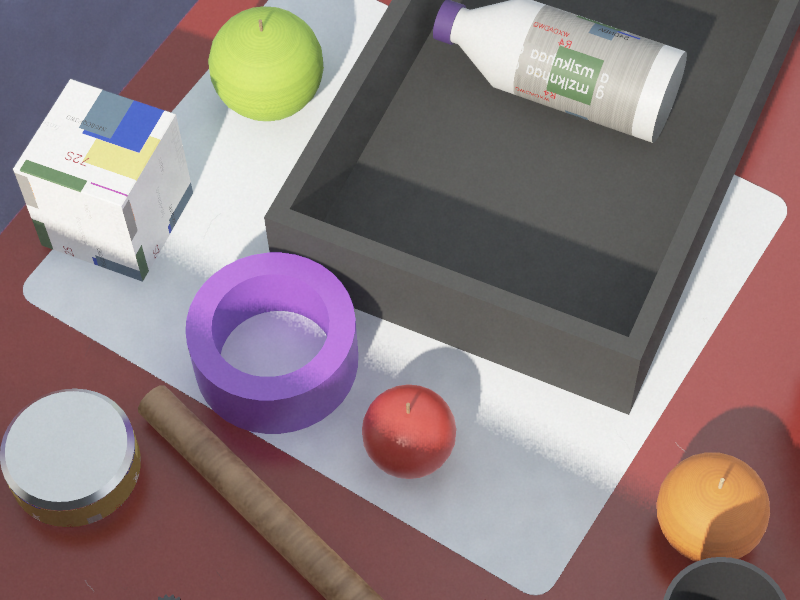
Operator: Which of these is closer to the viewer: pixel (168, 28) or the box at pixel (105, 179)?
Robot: The box at pixel (105, 179) is the nearer one.
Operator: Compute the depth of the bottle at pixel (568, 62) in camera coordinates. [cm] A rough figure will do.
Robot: 120 centimetres from the camera.
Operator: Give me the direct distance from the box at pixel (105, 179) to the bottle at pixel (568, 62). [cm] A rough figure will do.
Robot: It comes to 33 centimetres.
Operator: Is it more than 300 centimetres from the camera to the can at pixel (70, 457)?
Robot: no
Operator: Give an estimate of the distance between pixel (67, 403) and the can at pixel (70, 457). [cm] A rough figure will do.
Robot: 4 centimetres or so.
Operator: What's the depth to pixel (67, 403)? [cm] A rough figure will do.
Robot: Around 111 centimetres.
